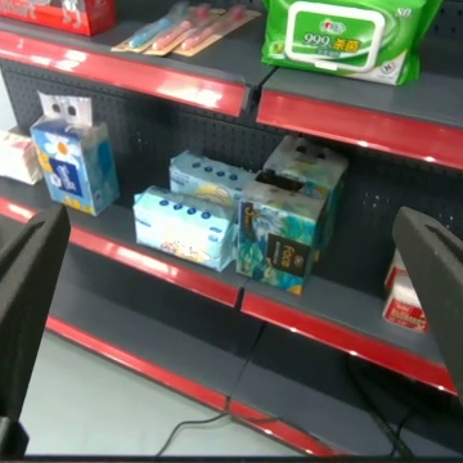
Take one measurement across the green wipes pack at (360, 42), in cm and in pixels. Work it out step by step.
Actual size ≈ 18.7 cm
Opposite edges: (265, 42), (418, 42)
Apparent size = 418 − 265 = 153 px
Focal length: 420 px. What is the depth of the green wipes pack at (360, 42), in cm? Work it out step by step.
Depth = focal length × actual size / apparent size = 420 × 18.7 / 153 = 51.3 cm
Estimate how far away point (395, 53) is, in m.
0.508
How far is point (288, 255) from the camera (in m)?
0.733
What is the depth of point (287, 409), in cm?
100.4
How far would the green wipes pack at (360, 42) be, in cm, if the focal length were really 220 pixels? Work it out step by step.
Depth = focal length × actual size / apparent size = 220 × 18.7 / 153 = 26.9 cm
